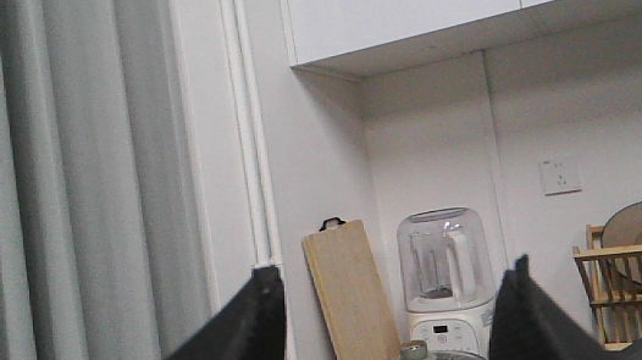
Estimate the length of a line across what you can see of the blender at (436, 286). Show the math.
True size ≈ 19.6 cm
Endpoints: (403, 291), (492, 279)
Size in the image = √((492 − 403)² + (291 − 279)²) = 90 px
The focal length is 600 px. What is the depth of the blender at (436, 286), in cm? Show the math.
Depth = focal length × true size ÷ size in the image = 600 × 19.6 ÷ 90 = 130.7 cm
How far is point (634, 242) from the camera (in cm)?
125.8
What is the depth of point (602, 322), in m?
1.187
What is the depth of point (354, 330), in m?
1.195
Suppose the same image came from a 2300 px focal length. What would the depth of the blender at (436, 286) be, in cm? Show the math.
Depth = focal length × true size ÷ size in the image = 2300 × 19.6 ÷ 90 = 500.9 cm
